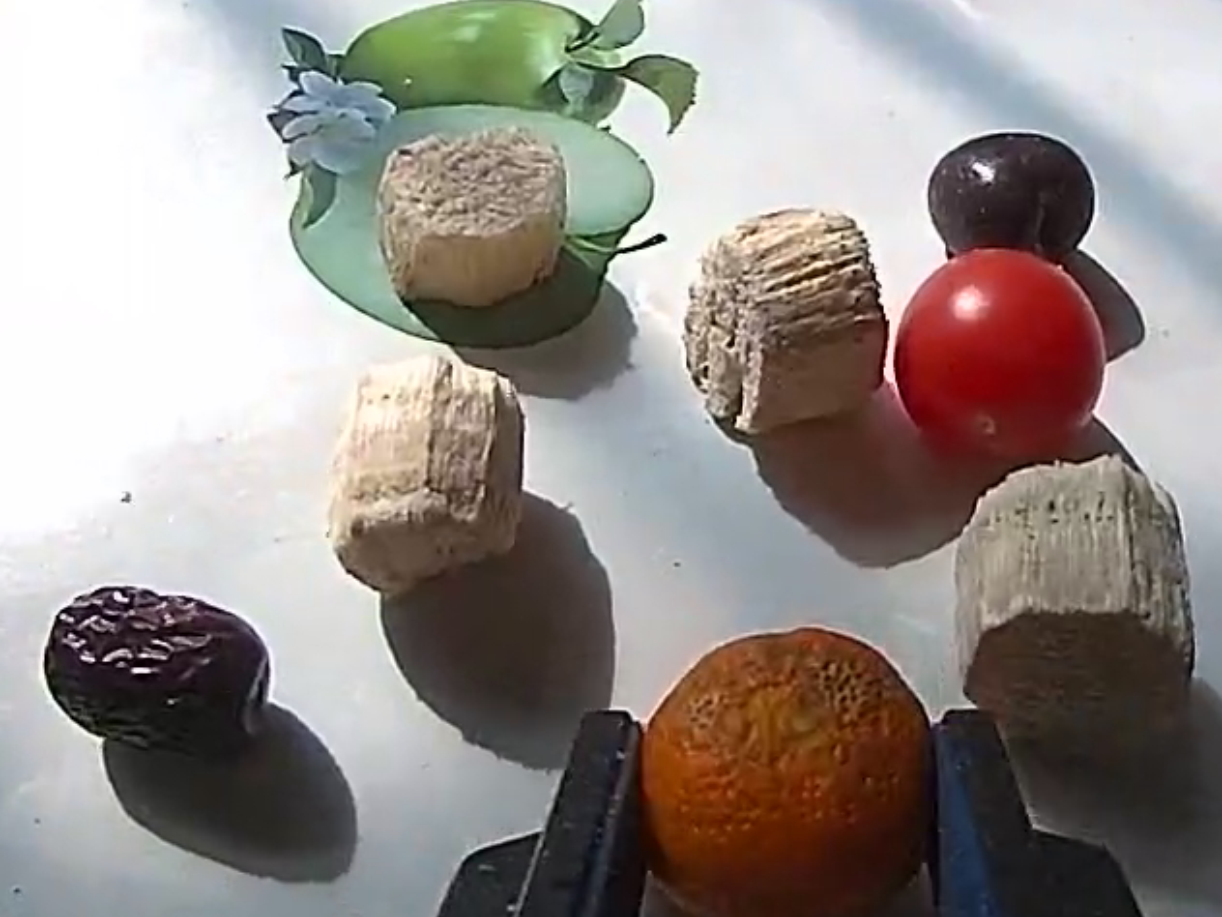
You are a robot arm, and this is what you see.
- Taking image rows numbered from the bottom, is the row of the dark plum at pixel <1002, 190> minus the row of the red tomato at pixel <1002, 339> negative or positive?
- positive
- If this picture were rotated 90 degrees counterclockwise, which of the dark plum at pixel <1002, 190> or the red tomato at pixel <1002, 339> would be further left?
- the dark plum
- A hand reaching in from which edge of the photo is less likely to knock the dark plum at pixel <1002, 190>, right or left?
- left
